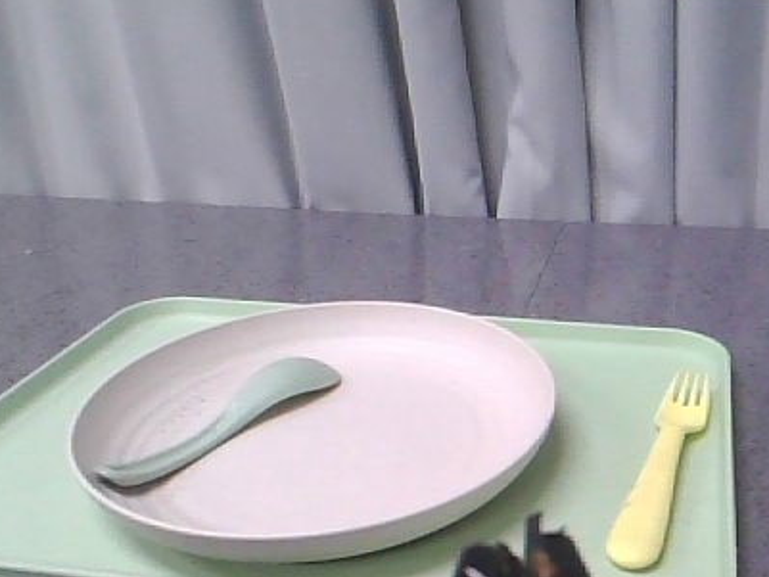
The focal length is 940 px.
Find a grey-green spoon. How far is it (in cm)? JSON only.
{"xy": [284, 378], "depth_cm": 49.9}
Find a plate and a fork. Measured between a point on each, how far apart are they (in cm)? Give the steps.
Plate: pixel (438, 415), depth ≈ 49.3 cm
Fork: pixel (637, 531), depth ≈ 39.3 cm
Difference across the image ≈ 9.9 cm
Depth difference = 49.3 − 39.3 = 10.0 cm
Distance = √(difference across the image² + depth difference²) = √(9.9² + 10.0²) = 14.1 cm
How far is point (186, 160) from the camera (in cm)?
84.9
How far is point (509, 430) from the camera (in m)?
0.47
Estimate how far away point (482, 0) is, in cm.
74.7
